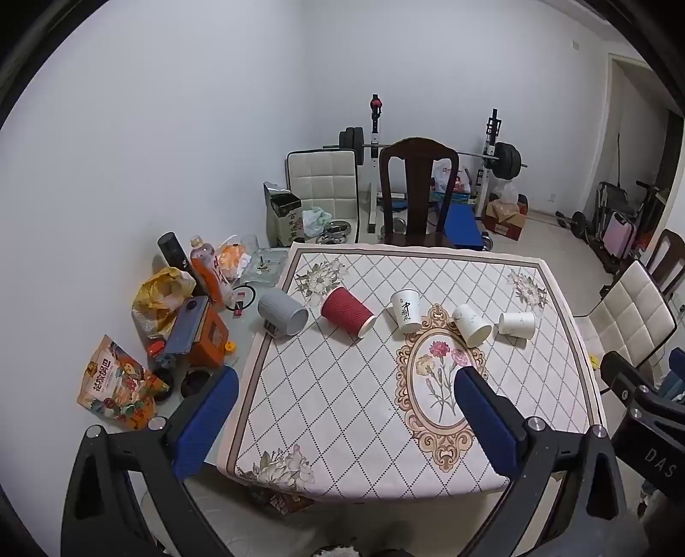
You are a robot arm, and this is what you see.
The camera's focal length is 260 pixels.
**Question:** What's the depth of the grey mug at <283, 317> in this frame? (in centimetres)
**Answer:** About 57.7 cm

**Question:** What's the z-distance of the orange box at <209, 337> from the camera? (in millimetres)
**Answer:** About 533 mm

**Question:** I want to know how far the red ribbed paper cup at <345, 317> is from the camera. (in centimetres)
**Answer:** About 58.1 cm

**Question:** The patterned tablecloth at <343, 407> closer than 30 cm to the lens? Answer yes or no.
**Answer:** No

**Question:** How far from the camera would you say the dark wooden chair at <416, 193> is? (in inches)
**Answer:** About 50.4 in

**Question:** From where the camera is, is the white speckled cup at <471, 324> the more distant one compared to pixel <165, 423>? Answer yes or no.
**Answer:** Yes

